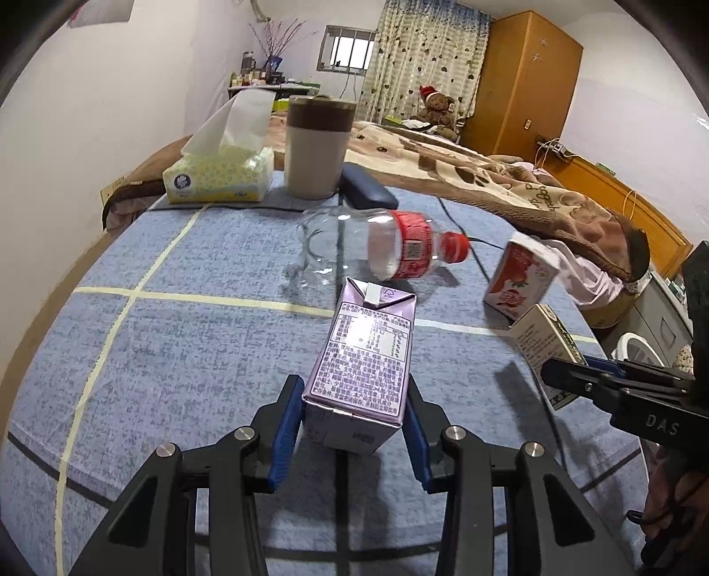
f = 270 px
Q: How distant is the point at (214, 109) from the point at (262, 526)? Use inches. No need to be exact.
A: Around 94 inches, point to point.
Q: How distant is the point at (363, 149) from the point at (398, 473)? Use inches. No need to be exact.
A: Around 37 inches, point to point.
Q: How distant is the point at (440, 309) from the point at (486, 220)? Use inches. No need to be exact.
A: Around 11 inches, point to point.
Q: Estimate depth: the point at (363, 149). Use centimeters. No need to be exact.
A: It's 81 centimeters away.
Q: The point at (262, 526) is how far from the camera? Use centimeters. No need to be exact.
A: About 9 centimeters.
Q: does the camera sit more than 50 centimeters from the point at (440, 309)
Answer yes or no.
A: no
